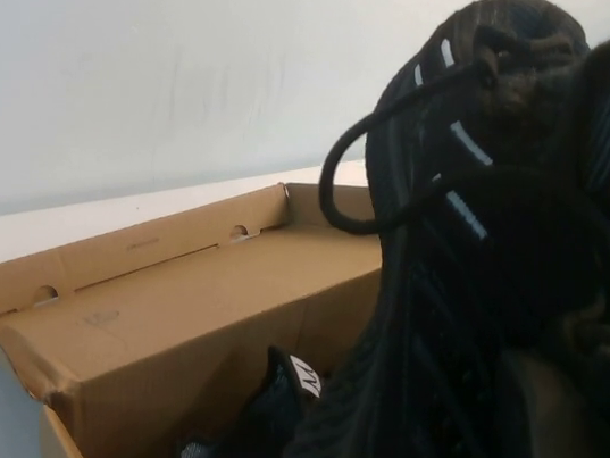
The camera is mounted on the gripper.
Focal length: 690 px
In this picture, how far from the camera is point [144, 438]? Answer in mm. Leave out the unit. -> 453
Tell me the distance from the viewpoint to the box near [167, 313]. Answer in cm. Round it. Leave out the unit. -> 48
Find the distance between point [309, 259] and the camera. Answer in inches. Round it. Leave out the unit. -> 22
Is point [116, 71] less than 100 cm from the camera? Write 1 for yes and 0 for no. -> 1
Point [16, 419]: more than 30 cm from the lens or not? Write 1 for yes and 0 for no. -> 1
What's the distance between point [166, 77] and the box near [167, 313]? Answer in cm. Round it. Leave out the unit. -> 29
